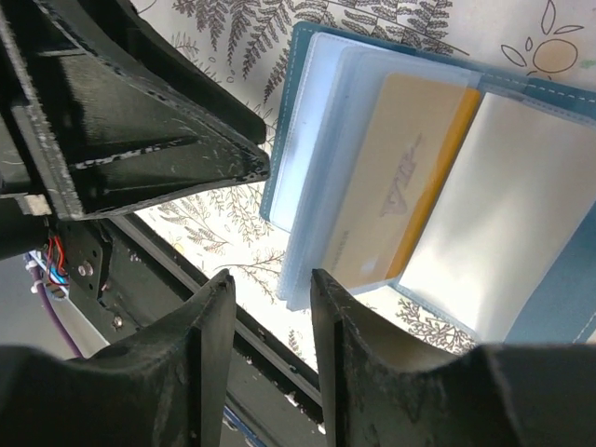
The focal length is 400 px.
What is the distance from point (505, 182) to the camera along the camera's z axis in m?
0.155

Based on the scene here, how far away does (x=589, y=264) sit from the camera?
148 mm

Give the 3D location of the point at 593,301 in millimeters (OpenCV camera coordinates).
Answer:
(109, 29, 153)

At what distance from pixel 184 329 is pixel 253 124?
130 millimetres

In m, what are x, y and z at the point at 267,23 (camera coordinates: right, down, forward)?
(-0.015, -0.099, 0.199)

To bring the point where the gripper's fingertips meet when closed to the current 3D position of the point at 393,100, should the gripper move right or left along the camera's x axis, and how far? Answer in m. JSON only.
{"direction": "right", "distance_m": 0.039}

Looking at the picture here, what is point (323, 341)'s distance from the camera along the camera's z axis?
110mm

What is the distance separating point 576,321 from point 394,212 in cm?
8.0

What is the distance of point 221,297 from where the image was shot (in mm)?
112

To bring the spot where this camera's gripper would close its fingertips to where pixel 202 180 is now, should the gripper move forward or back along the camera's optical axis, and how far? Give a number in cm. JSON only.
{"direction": "forward", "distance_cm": 2.3}

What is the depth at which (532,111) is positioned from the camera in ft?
0.477

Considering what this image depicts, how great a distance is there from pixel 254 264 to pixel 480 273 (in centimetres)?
12.9

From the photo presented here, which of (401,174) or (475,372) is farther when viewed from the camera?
(401,174)

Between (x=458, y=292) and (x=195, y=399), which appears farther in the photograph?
(x=458, y=292)

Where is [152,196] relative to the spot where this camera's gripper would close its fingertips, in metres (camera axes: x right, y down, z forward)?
(-0.052, -0.032, 0.017)

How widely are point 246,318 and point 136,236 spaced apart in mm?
118

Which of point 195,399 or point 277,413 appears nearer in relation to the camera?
point 195,399

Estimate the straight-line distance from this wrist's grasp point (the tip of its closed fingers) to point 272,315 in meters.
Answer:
0.110

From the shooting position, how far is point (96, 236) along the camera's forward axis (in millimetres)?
330

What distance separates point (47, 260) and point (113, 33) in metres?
0.295

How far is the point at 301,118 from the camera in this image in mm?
195

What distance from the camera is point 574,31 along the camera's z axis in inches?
5.51

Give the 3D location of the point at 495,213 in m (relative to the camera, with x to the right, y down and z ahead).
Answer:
(0.076, -0.004, 0.159)

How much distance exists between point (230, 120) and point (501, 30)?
11.6cm

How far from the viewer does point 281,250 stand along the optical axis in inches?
9.21

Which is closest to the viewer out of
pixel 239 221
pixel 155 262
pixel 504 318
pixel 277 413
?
pixel 504 318

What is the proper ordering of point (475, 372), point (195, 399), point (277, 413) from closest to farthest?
point (475, 372), point (195, 399), point (277, 413)
